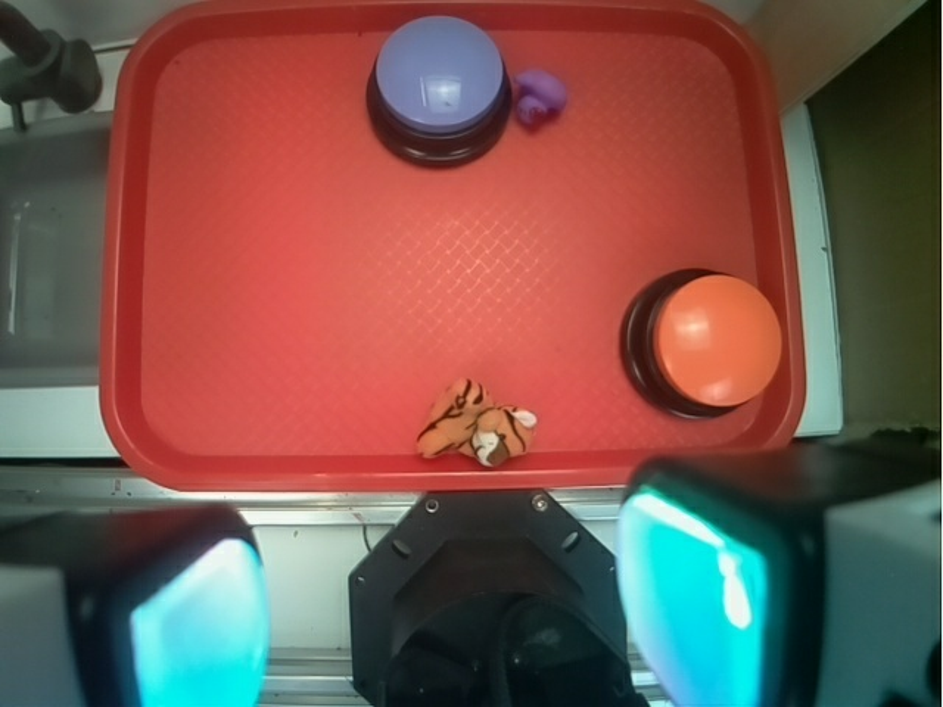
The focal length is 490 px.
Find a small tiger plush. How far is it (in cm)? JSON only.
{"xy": [475, 424], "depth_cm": 26.5}
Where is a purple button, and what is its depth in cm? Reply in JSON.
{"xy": [436, 83], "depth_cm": 26.6}
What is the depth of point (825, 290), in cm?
30.7
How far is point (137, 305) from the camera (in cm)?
28.1
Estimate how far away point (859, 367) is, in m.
0.29
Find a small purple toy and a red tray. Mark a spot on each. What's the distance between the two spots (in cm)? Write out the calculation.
Small purple toy: at (541, 99), depth ≈ 27.7 cm
Red tray: at (295, 295), depth ≈ 28.7 cm
Gap across the image ≈ 18.4 cm
Depth gap = 28.7 - 27.7 = 1.0 cm
Straight-line distance = sqrt(gap across the image^2 + depth gap^2) = sqrt(18.4^2 + 1.0^2) = 18.4 cm
